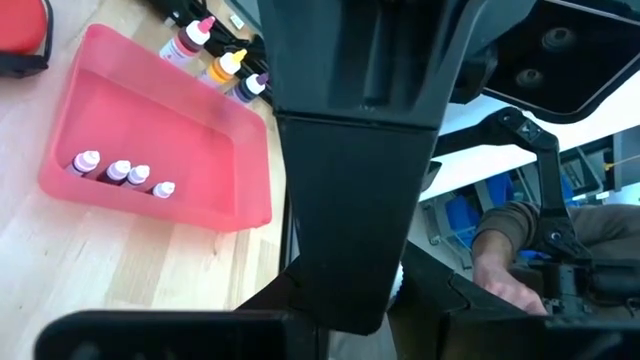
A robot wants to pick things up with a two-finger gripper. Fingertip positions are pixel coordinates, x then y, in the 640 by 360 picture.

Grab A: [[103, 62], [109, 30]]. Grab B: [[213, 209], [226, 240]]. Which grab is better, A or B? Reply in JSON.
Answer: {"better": "B", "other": "off_balance"}

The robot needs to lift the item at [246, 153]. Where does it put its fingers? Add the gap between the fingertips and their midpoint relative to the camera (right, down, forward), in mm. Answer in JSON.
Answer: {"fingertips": [[181, 231], [184, 201]], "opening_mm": 39, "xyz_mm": [-167, 39, 384]}

